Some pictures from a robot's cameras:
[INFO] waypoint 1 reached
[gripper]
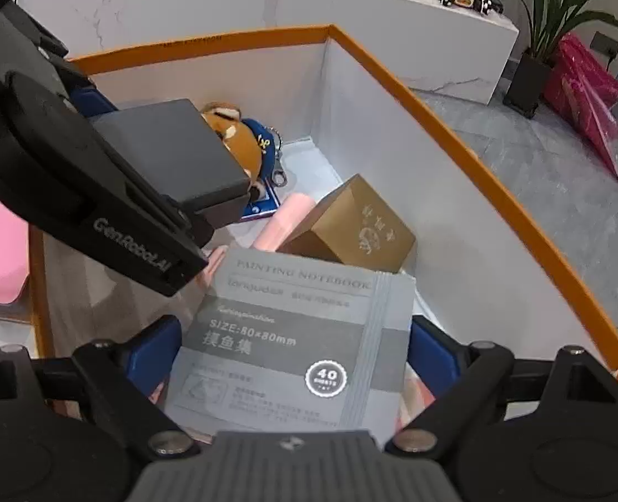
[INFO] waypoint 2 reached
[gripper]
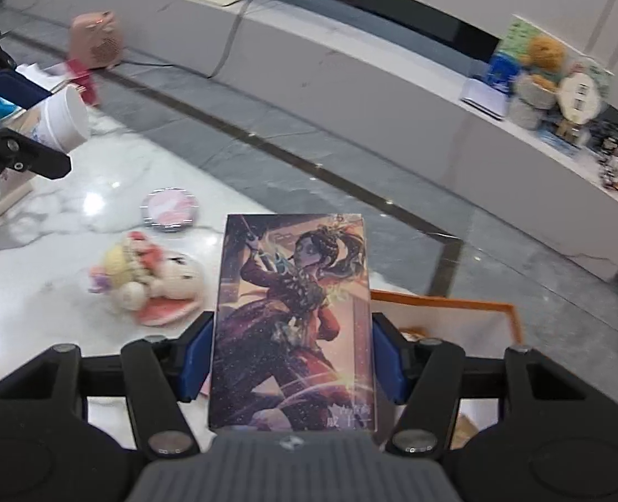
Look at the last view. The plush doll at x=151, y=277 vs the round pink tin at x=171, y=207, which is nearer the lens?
the plush doll

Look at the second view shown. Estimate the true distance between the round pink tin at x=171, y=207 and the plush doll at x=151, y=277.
14.5 cm

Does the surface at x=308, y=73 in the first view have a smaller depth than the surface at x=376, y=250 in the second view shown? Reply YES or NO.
YES

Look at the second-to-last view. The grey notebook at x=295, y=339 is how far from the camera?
13.3 cm

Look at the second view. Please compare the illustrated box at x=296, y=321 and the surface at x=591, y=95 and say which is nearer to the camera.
the illustrated box at x=296, y=321

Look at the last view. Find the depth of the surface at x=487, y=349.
44.2 cm

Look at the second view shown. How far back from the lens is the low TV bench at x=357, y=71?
123.2 cm

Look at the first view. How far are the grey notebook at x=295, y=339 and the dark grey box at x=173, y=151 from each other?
11.1 cm

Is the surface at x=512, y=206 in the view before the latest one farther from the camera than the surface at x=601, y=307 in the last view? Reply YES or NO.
NO

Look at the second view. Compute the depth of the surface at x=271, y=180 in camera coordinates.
121.7 cm

